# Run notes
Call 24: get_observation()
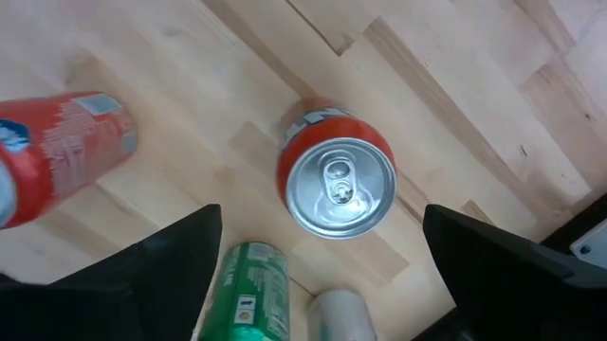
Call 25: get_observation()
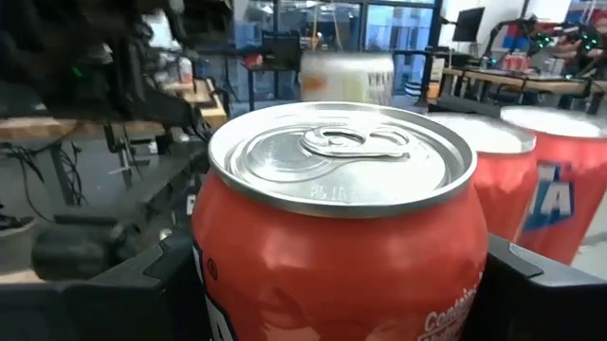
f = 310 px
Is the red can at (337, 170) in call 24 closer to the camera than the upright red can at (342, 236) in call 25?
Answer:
no
